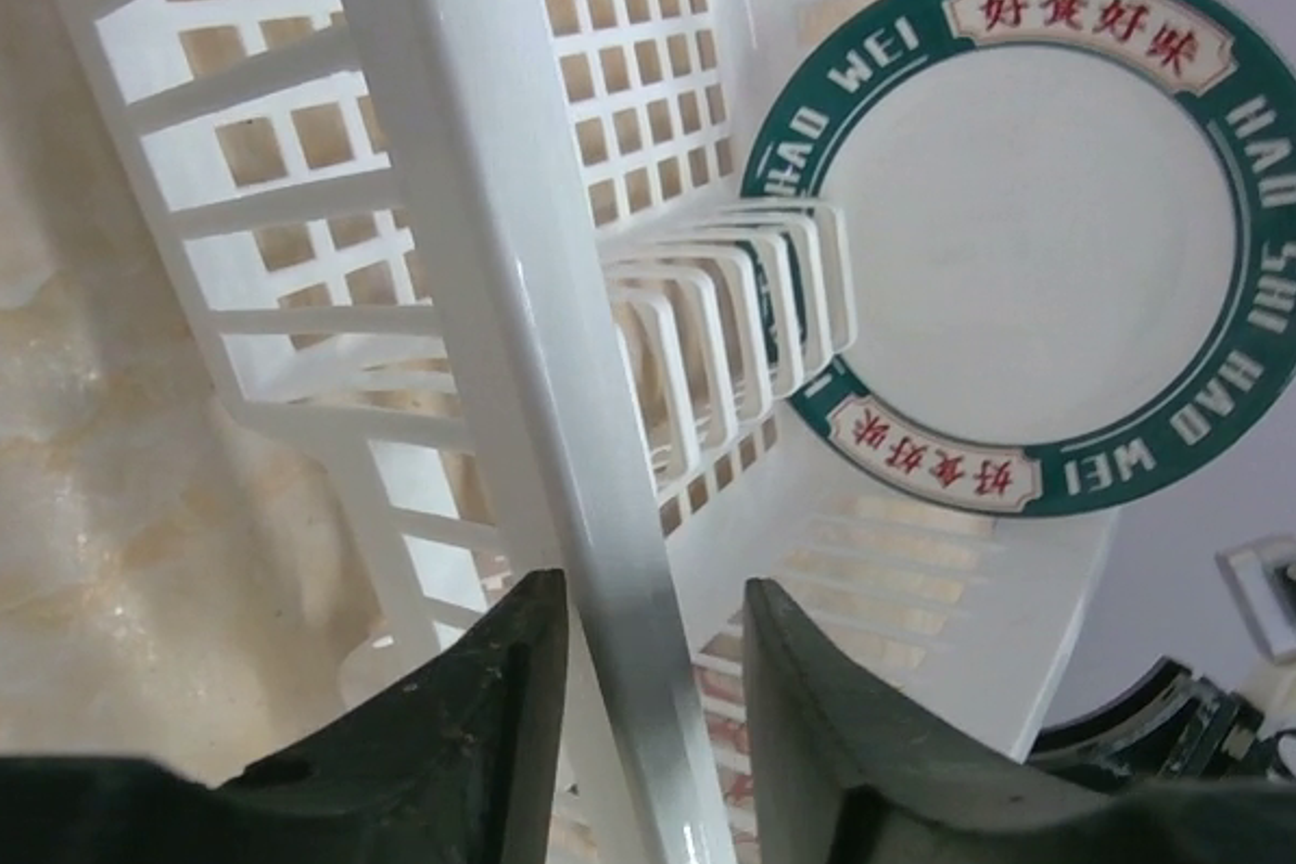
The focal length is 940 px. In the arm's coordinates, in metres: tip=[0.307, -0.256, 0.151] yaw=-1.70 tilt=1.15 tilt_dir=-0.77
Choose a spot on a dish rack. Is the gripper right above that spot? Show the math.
Dish rack: pixel (452, 285)
Spot straight below the gripper: (403, 569)
Error right in the image ≈ -0.042 m (measured in the arm's xy plane; from this camera angle, the point appears right of the landing spot)
Error up in the image ≈ 0.044 m
Image right, in the arm's axes = (cos(yaw), sin(yaw)) = (cos(-1.70), sin(-1.70)) = (-0.129, -0.992)
Image up, in the arm's axes = (-sin(yaw), cos(yaw)) = (0.992, -0.129)
Move = error right · image right + error up · image up = -0.042 · (-0.129, -0.992) + 0.044 · (0.992, -0.129) = (0.049, 0.036) m
New position = tip + move = (0.307, -0.256) + (0.049, 0.036) = (0.356, -0.220) m
Length of the move = √(0.049² + 0.036²) = 0.061 m
Lined up (within 0.02 m)? 0.061 ≥ 0.02, so no
